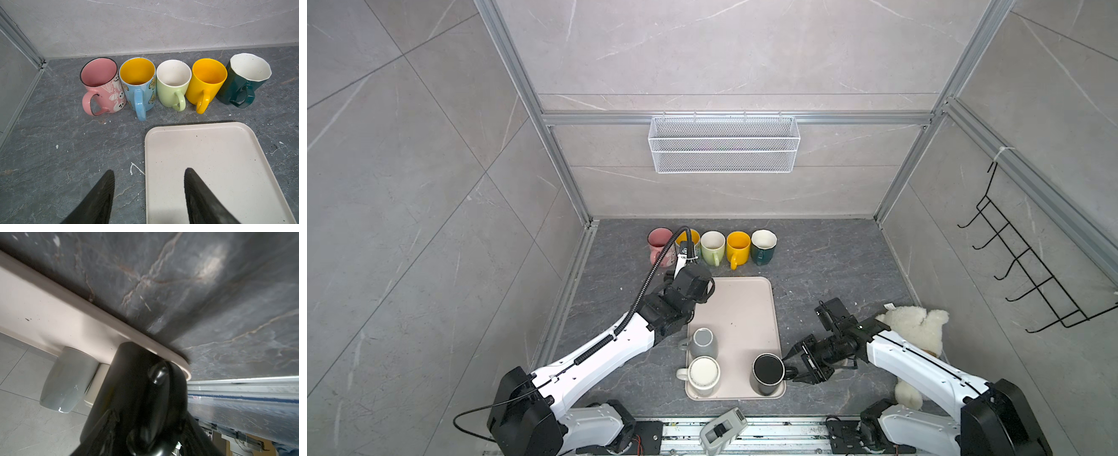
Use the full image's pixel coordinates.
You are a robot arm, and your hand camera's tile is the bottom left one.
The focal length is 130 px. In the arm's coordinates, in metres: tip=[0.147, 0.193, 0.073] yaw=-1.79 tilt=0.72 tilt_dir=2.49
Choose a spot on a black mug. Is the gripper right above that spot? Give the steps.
Black mug: pixel (131, 386)
Where the gripper would land: (146, 415)
Error right in the image ≈ -0.020 m
Error up in the image ≈ -0.010 m (measured parallel to the ground, though from here the point appears above the landing spot)
Image right, in the arm's axes = (cos(yaw), sin(yaw)) = (cos(-1.79), sin(-1.79)) = (-0.217, -0.976)
Image up, in the arm's axes = (-sin(yaw), cos(yaw)) = (0.976, -0.217)
Move = error right · image right + error up · image up = -0.020 · (-0.217, -0.976) + (-0.010) · (0.976, -0.217) = (-0.005, 0.022) m
Target = tip + move = (0.147, 0.193) + (-0.005, 0.022) = (0.142, 0.215) m
Length of the move = √((-0.005)² + 0.022²) = 0.023 m
Lined up (within 0.02 m)? 0.023 ≥ 0.02, so no
